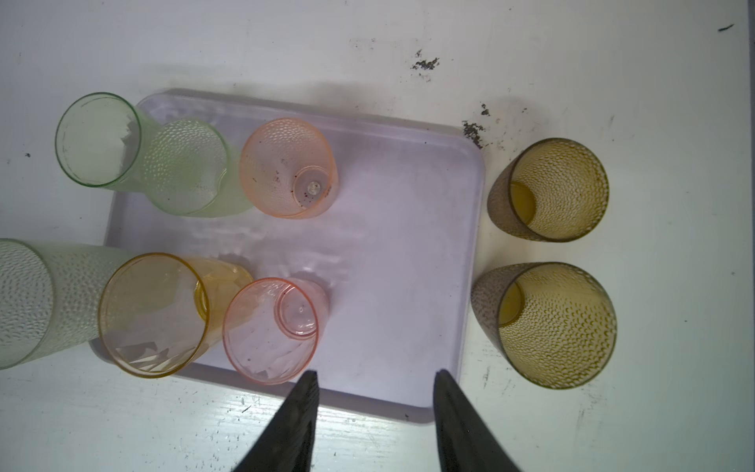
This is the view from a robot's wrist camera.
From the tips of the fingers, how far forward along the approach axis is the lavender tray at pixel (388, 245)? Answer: 0.178 metres
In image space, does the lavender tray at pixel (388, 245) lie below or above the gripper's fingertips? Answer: Above
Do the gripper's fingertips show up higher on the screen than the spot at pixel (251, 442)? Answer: Yes
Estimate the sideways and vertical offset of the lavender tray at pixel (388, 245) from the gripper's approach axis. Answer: Right: 0.016 metres; down: 0.048 metres
